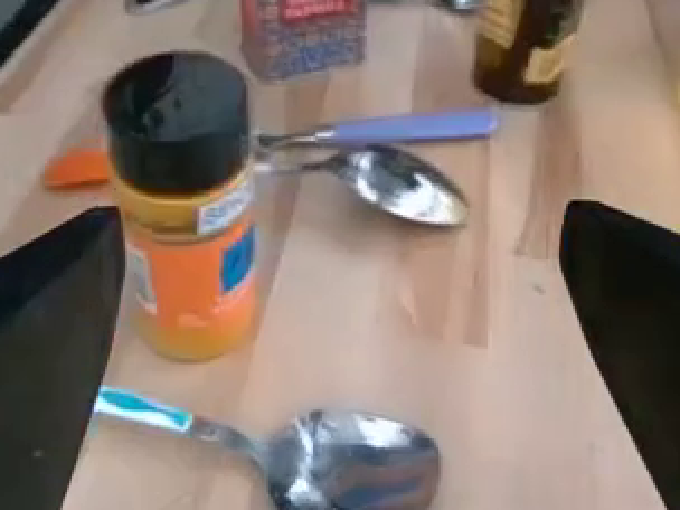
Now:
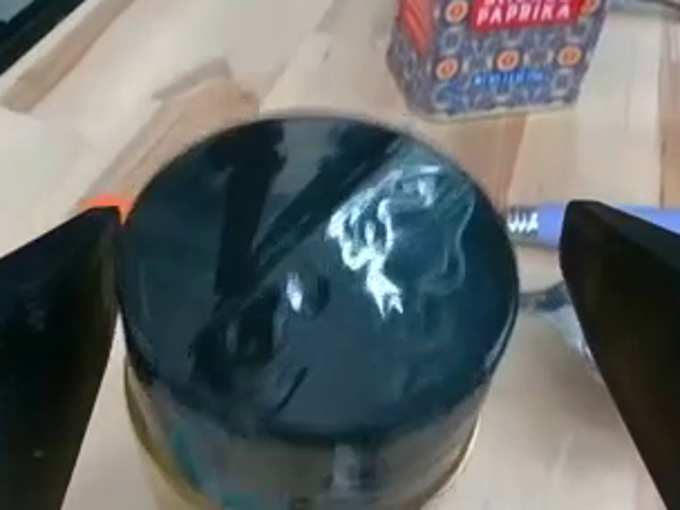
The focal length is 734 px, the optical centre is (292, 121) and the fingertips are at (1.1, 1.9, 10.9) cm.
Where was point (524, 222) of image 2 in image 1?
[324, 133]
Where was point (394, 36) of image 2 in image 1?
[243, 34]
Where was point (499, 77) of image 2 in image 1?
[309, 51]
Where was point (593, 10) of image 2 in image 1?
[358, 2]
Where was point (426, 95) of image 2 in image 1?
[264, 67]
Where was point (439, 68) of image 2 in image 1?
[268, 49]
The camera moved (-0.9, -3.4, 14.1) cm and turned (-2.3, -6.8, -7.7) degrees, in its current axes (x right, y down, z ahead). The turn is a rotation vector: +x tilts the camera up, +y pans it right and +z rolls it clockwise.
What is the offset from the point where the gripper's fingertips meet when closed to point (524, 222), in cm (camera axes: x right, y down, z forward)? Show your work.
Same point in image 1: (324, 133)
Lens distortion: small
Without the rotation = (324, 133) rotated by (2.3, 6.8, 7.7) degrees = (412, 114)
Shift in x = 412 - 524 = -112 px
Pixels from centre = 412 - 292 = 120 px
Depth = (focal length · move right - pixels from centre · move ahead) / shift = (734 · (-0.9) - 120 · 14.1) / (-112) = (-660.6 - 1692) / (-112) = -2352.6 / (-112) = 21.0 cm
Right of the camera = (x - centre x) · depth / focal length = (524 - 292) · 21.0 / 734 = 6.6 cm
Down from the camera = (y - centre y) · depth / focal length = (222 - 121) · 21.0 / 734 = 2.9 cm
From the fingertips = (right, down, depth) - fingertips = (6.6, 2.9, 21.0) - (1.1, 1.9, 10.9) = (5.5, 1.0, 10.1) cm
Between the fingers? no
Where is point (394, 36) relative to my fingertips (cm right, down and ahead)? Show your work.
Same point in image 1: (243, 34)
Lens distortion: small
Without the rotation = (243, 34) rotated by (2.3, 6.8, 7.7) degrees = (344, 4)
Shift in x = 344 - 394 = -50 px
Pixels from centre = 344 - 292 = 52 px
Depth = (focal length · move right - pixels from centre · move ahead) / shift = (734 · (-0.9) - 52 · 14.1) / (-50) = (-660.6 - 733.2) / (-50) = -1393.8 / (-50) = 27.9 cm
Right of the camera = (x - centre x) · depth / focal length = (394 - 292) · 27.9 / 734 = 3.9 cm
Down from the camera = (y - centre y) · depth / focal length = (36 - 121) · 27.9 / 734 = -3.2 cm
From the fingertips = (right, down, depth) - fingertips = (3.9, -3.2, 27.9) - (1.1, 1.9, 10.9) = (2.8, -5.1, 17.0) cm
Between the fingers? no
